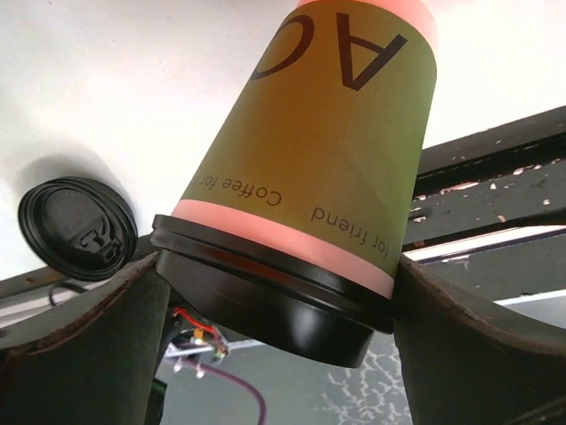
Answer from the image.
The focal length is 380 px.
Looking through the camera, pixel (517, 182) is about 26 centimeters away.
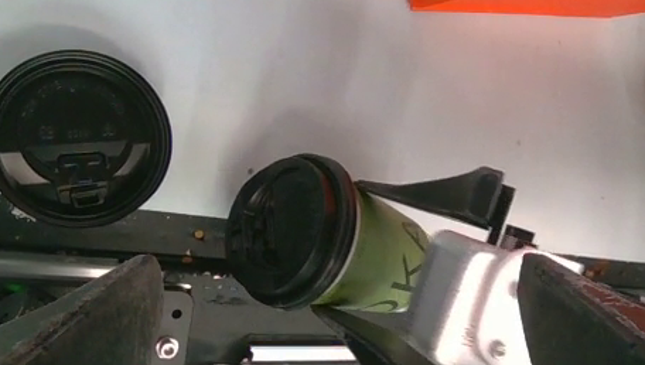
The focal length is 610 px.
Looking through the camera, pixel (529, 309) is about 14 centimeters away.
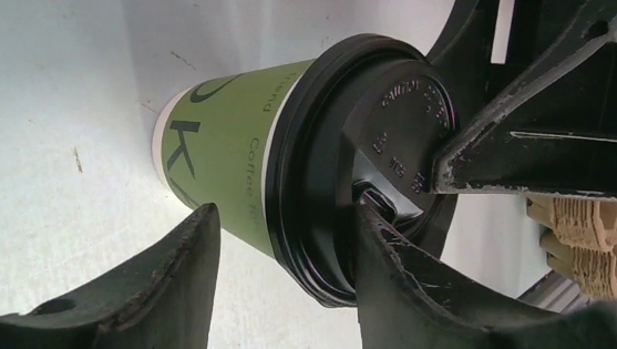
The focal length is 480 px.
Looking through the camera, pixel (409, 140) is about 15 centimeters away.
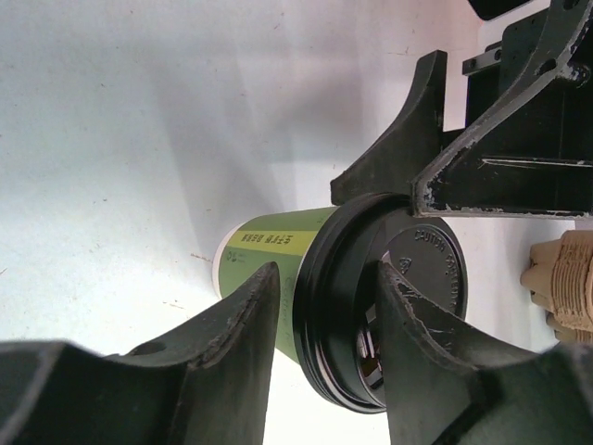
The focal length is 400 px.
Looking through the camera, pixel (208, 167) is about 23 centimeters away.
